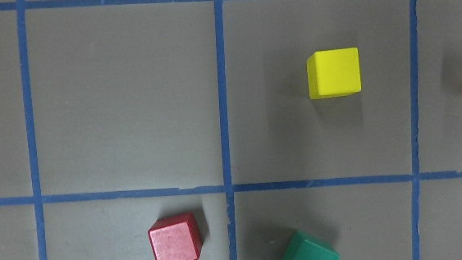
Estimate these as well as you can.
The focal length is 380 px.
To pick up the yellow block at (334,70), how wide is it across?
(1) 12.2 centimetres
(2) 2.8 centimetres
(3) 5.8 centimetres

3

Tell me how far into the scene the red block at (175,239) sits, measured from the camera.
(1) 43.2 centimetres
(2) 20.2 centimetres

1

